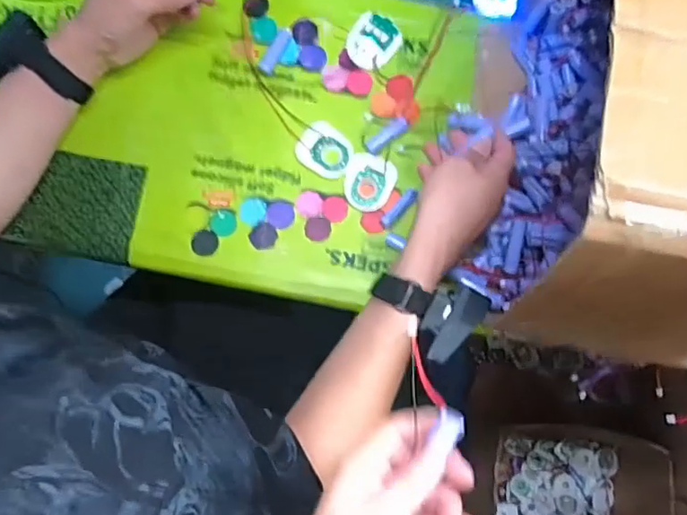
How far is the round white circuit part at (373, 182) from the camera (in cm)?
60.7
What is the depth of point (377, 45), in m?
0.608
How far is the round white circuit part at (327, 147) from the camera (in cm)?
60.7
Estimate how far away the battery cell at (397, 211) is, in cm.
60.6
